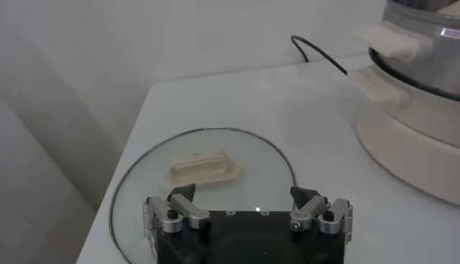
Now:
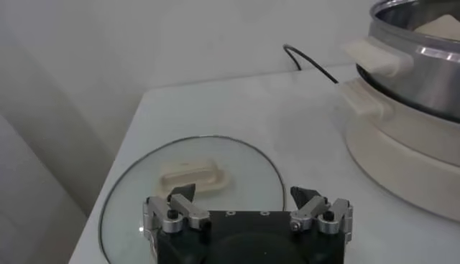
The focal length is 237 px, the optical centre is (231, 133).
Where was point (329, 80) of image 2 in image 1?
[339, 71]
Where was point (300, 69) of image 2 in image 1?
[307, 61]
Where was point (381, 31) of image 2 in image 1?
[397, 14]
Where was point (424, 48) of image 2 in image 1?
[444, 29]
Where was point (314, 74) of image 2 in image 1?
[323, 65]
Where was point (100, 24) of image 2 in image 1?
[107, 16]
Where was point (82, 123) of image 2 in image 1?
[89, 118]
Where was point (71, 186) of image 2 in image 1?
[79, 180]
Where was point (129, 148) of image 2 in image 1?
[137, 140]
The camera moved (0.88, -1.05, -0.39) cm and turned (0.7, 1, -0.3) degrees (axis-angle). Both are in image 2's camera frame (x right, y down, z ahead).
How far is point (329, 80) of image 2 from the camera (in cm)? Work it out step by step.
Same point in image 1: (339, 71)
Lens distortion: small
Without the rotation = (339, 71) rotated by (-0.7, -1, 0.3) degrees = (334, 75)
Parallax in x = 334 - 329 = 5 px, too small to triangulate
Depth ~ 60.2 cm
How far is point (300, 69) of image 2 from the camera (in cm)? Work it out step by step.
Same point in image 1: (307, 61)
Lens distortion: small
Without the rotation = (307, 61) rotated by (-0.7, -1, 0.3) degrees = (303, 65)
Parallax in y = 65 - 69 = -4 px, too small to triangulate
Depth ~ 66.4 cm
